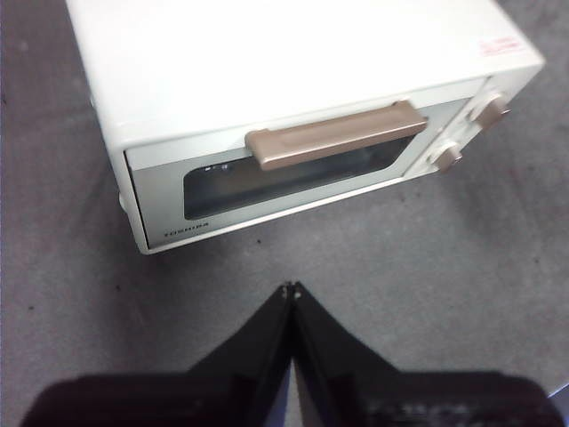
**What is the up/down distance the TCP must travel in the tool frame to align with the oven? A rough figure will do.**
Offset is 0.04 metres up.

**How far must you still advance to be level with the oven? A rough figure will do.**
About 0.17 metres, forward only.

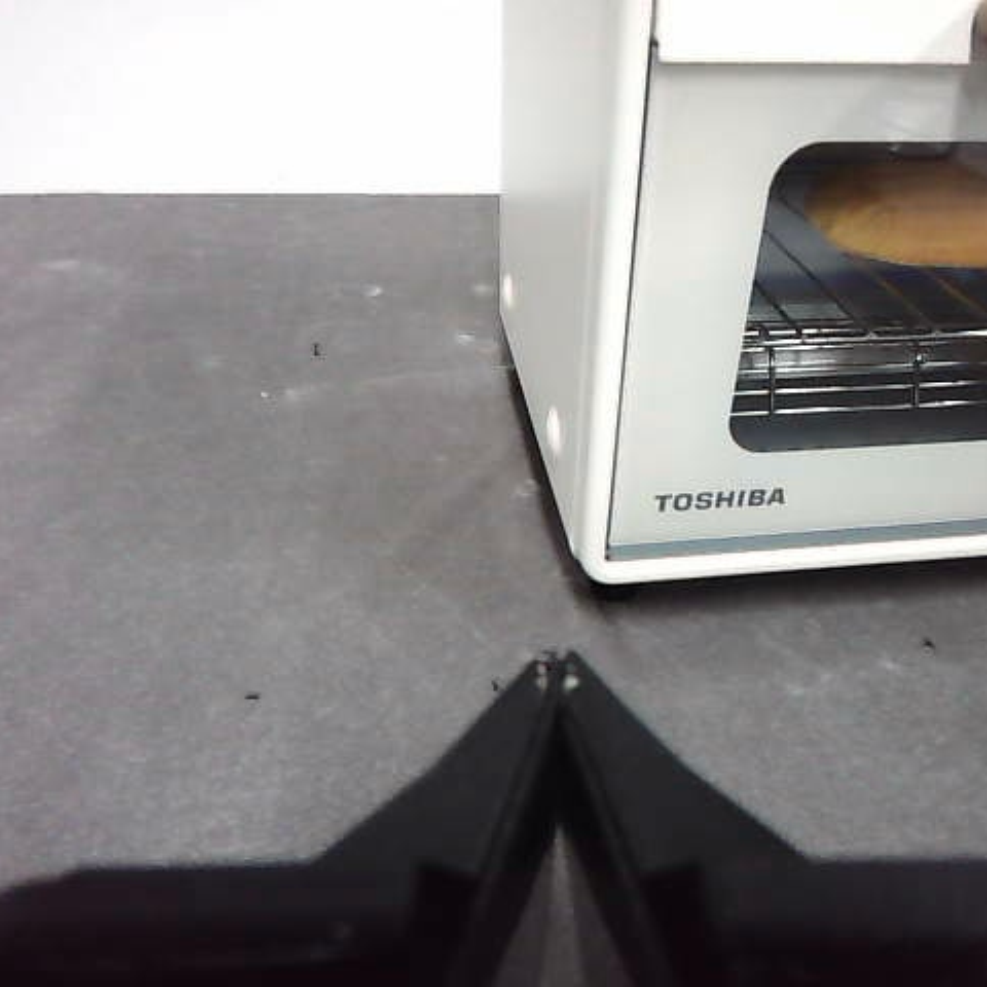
**What is the up/down distance the TCP must travel in the tool frame to align with the oven located at [572, 270]? A rough figure will do.**
Offset is 0.04 metres up.

**How far must you still advance to be level with the oven located at [572, 270]? A rough figure will do.**
About 0.17 metres, forward only.

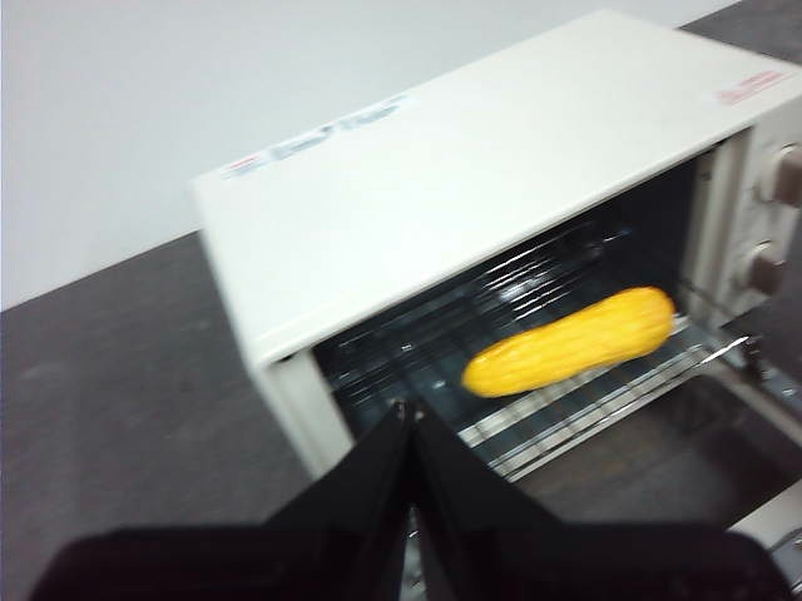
**What is the up/down distance the TCP must travel in the tool frame to align with the cream-white oven? A rough figure will do.**
Offset is 0.04 metres up.

**How far must you still advance to be level with the cream-white oven? A rough figure will do.**
About 0.25 metres, forward only.

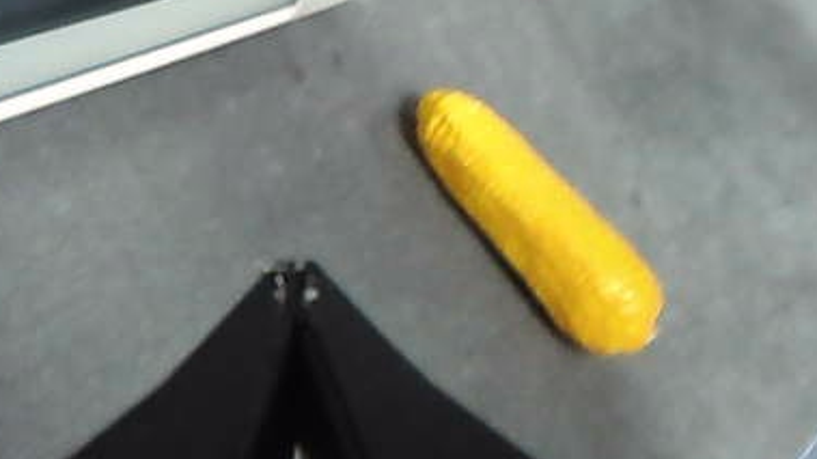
**How far must you still advance to be level with the corn? A rough figure will do.**
About 0.25 metres, forward only.

